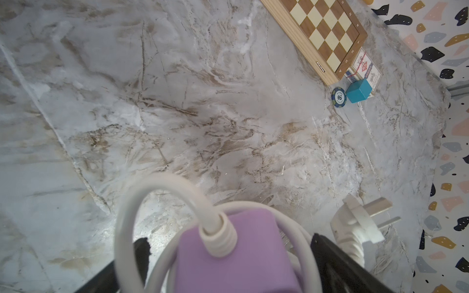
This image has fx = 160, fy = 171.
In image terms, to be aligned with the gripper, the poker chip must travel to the left.
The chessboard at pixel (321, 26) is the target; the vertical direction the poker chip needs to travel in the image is up.
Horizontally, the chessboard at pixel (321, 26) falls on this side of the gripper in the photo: right
